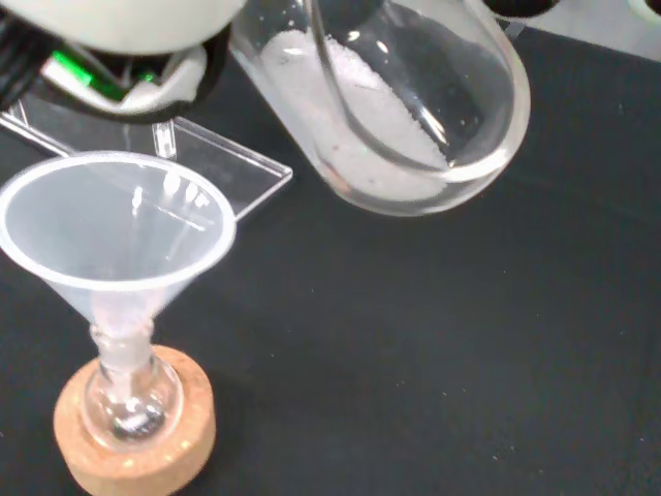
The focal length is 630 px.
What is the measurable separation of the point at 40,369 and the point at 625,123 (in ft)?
1.837

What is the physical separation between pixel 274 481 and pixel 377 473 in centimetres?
5.6

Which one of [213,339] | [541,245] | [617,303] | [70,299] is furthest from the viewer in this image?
[541,245]

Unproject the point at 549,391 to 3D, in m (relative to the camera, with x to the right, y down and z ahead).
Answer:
(0.133, 0.087, 0.390)

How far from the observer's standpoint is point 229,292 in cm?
43.3

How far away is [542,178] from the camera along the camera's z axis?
55.3 cm

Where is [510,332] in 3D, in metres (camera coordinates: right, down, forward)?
(0.118, 0.056, 0.423)

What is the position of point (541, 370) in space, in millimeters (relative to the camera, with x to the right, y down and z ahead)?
(132, 77, 402)

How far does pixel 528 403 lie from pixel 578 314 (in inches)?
3.53

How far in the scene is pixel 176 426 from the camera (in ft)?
1.053

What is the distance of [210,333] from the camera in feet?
1.336

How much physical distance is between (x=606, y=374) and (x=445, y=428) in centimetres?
11.6

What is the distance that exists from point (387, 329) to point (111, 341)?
0.193 meters

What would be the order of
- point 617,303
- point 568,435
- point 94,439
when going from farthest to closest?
point 617,303 → point 568,435 → point 94,439

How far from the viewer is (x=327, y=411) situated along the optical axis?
370mm

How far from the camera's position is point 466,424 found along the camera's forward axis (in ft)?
1.213

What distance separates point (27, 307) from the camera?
0.413 m

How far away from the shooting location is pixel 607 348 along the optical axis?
41.8cm

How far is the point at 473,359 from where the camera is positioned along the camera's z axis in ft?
1.328

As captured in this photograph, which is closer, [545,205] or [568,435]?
[568,435]

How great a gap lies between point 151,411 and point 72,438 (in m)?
0.039

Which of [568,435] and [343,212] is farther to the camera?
[343,212]

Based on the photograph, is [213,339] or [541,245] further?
[541,245]
